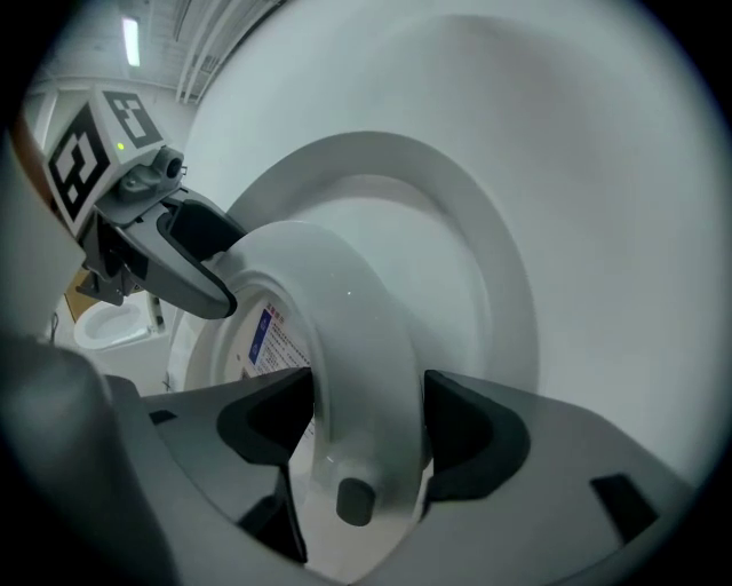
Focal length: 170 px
distance camera to the point at (259, 140)	298 millimeters
z offset the point at (366, 238) from the point at (507, 307)	69 millimeters
the point at (442, 277) z-depth	122 millimeters
the point at (386, 264) z distance from camera	142 millimeters
the point at (249, 210) depth (from camera)	167 millimeters
direct distance the point at (249, 210)–the point at (399, 271)	181 millimeters
the point at (399, 271) distance from viewpoint	137 millimeters
